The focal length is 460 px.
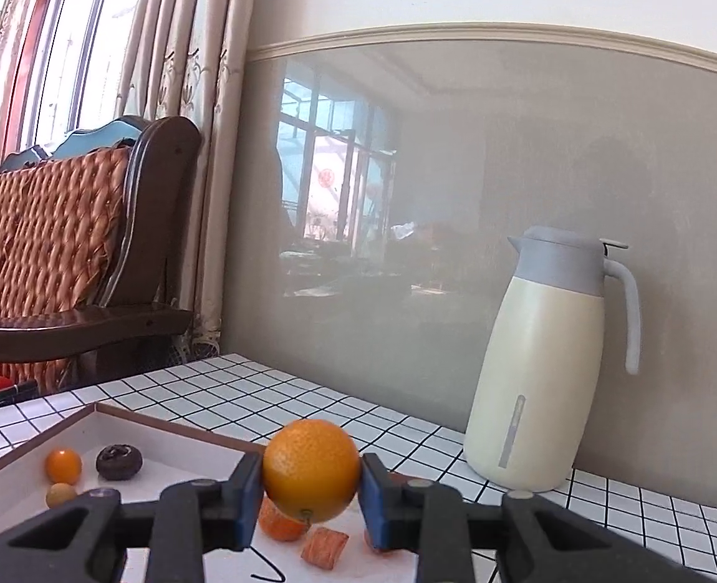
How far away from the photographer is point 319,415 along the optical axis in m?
0.573

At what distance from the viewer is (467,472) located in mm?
476

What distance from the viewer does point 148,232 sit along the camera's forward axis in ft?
2.337

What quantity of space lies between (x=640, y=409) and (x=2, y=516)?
0.675 metres

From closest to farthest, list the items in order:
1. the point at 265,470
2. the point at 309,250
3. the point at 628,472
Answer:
the point at 265,470 < the point at 628,472 < the point at 309,250

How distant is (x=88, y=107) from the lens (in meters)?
1.312

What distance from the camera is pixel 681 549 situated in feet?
1.105

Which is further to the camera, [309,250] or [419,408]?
[309,250]

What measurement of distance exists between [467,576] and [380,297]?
0.620 metres

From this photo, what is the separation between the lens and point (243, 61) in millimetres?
750

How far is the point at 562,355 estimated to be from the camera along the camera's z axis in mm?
428

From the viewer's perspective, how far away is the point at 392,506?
0.096 meters

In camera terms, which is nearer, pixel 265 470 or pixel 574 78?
pixel 265 470

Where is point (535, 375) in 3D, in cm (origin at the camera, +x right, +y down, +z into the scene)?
(17.7, 7.8, 43.4)

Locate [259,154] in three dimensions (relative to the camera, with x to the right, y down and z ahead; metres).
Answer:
(-0.168, -0.242, 0.783)

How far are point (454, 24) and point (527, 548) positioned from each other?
0.704m

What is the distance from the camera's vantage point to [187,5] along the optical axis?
75.8cm

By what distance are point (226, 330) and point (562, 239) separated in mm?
610

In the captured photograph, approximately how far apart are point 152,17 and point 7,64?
4.293 feet

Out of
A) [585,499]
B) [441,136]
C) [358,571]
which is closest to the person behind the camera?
[358,571]

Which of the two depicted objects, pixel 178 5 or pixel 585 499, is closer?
pixel 585 499

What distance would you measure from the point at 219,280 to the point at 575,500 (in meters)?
0.652

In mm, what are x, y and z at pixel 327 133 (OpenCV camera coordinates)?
(-45, -252, 715)
